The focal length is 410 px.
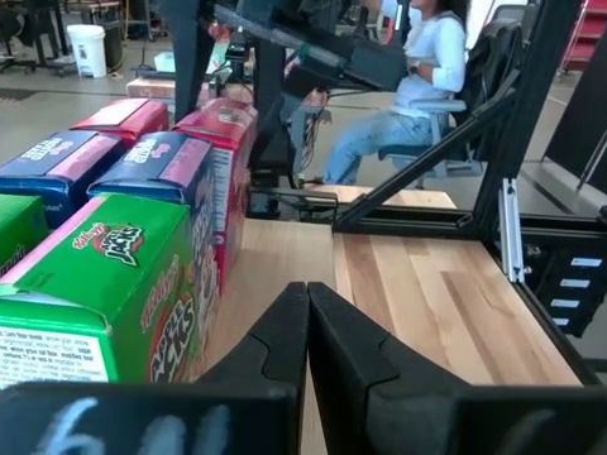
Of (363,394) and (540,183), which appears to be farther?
(540,183)

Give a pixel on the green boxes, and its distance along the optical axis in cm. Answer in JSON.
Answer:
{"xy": [56, 303], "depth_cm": 10.5}

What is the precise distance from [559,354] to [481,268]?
6.55 inches

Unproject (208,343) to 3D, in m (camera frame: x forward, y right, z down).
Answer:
(0.252, -0.060, 0.072)

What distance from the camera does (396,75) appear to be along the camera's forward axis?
24.1 cm

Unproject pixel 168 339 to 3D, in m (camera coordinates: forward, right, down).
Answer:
(0.152, -0.051, 0.043)

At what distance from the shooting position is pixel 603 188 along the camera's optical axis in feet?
10.283

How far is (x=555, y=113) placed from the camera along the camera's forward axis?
3763mm

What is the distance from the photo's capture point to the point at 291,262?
1.125 ft

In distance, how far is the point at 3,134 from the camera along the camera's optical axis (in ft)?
11.025

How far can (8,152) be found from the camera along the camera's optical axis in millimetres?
3034

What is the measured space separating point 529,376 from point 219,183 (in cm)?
40.3

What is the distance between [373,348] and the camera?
0.070 meters

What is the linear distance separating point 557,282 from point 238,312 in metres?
0.638

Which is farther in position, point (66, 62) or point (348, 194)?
point (66, 62)

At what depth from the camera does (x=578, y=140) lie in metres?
3.341

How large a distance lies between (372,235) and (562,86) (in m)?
4.094

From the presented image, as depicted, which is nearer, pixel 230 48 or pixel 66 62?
pixel 230 48
